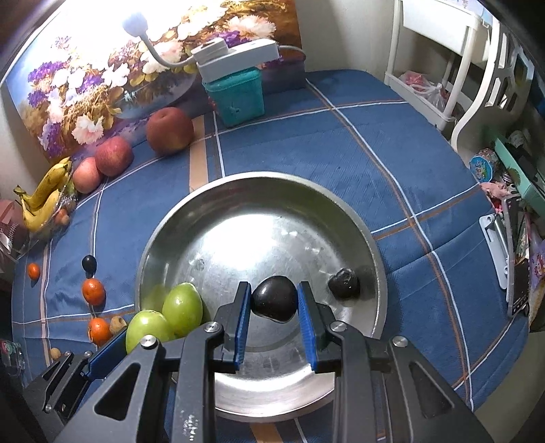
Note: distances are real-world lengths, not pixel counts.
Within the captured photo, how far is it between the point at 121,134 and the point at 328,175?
1.269 ft

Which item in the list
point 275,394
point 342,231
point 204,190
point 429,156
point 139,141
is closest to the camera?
point 275,394

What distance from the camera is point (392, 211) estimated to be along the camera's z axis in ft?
0.69

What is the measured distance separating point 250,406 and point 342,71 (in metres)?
0.61

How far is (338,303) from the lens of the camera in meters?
0.18

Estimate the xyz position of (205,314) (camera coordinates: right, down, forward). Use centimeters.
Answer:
(-6.6, 8.0, 19.0)

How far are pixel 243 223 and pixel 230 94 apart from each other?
18.9 cm

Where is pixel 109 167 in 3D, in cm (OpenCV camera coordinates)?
(-28.5, -11.7, 27.1)

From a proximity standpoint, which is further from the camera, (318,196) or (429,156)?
(429,156)

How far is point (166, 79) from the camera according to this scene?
252mm

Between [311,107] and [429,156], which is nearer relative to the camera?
[429,156]

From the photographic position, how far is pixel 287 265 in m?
0.20

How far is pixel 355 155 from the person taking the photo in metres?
0.25

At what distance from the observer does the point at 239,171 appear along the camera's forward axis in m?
0.25

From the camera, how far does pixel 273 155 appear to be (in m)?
0.26

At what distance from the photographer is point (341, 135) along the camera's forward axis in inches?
10.43

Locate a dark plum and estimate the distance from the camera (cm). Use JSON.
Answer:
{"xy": [274, 303], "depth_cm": 11.1}

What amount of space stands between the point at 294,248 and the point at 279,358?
0.355 feet
